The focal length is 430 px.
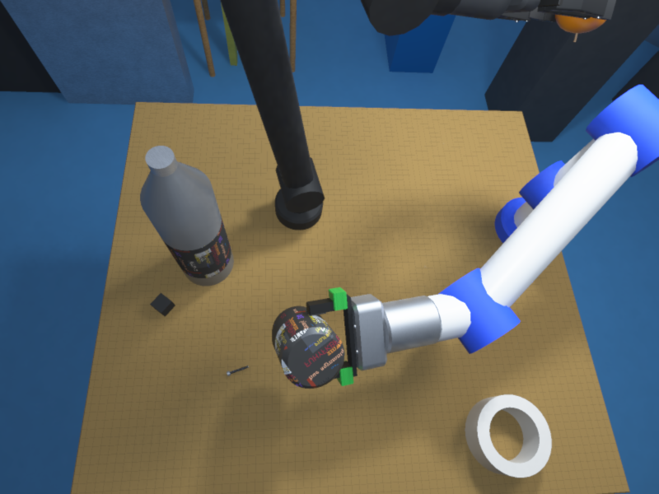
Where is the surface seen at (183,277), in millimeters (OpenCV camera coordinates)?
(-250, 51, 735)

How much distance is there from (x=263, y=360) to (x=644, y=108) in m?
0.640

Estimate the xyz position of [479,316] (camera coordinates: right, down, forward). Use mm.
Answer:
(198, 92, 570)

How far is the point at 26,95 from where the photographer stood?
74.63 inches

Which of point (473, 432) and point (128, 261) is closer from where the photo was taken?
point (473, 432)

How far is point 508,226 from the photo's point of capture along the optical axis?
0.792m

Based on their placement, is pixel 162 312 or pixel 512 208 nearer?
pixel 162 312

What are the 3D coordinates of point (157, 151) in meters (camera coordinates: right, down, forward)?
(-0.187, -0.104, 0.468)

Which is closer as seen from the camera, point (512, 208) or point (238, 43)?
point (238, 43)

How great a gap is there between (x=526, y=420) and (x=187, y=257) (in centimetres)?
56.8

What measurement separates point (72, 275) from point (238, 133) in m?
1.111

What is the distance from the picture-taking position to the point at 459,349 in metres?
0.728

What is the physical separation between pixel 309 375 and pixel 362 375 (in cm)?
22.0

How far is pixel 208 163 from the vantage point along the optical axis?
32.67 inches

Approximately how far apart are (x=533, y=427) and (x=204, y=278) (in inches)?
22.04

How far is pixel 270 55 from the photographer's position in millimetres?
433

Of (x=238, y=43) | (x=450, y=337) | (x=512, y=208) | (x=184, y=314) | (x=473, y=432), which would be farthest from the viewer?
(x=512, y=208)

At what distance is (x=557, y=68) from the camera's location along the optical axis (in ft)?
5.329

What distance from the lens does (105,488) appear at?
1.980 feet

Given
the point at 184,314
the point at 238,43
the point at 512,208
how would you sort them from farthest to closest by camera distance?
the point at 512,208, the point at 184,314, the point at 238,43

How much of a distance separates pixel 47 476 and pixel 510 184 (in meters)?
1.571

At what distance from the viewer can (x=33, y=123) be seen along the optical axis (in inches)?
72.50

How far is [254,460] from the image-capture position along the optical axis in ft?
2.079
